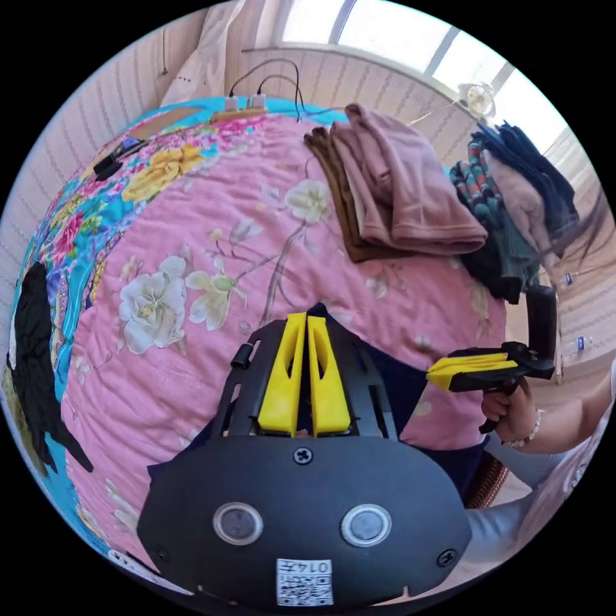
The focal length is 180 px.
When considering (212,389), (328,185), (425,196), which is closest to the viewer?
(212,389)

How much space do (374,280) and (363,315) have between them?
0.194 feet

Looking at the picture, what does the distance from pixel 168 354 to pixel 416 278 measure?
372 mm

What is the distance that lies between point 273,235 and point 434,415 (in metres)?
0.354

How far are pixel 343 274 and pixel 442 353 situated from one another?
7.86 inches

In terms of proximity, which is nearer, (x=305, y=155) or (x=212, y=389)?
(x=212, y=389)

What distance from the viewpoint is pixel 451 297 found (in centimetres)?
27.3

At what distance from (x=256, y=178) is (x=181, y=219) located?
147 millimetres

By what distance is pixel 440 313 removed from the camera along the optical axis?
0.257 metres

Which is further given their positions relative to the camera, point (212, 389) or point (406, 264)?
point (406, 264)

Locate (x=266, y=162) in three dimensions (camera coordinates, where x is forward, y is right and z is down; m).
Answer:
(0.278, -0.087, -0.304)

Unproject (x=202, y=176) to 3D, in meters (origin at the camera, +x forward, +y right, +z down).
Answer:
(0.253, -0.211, -0.270)

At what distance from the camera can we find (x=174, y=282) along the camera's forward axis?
0.187 meters

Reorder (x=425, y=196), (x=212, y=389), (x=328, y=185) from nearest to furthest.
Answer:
(x=212, y=389) < (x=425, y=196) < (x=328, y=185)

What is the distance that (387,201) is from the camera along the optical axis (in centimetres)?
23.0

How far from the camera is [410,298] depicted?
0.254 meters

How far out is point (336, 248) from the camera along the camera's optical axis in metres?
0.252

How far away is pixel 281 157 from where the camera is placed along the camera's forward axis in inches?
11.21

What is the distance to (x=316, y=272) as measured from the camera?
23.2 centimetres

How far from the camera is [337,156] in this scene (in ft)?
0.900

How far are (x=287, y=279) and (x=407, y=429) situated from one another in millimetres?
264

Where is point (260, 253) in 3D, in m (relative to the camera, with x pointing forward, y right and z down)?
(0.221, -0.065, -0.079)

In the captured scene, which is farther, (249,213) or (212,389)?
(249,213)
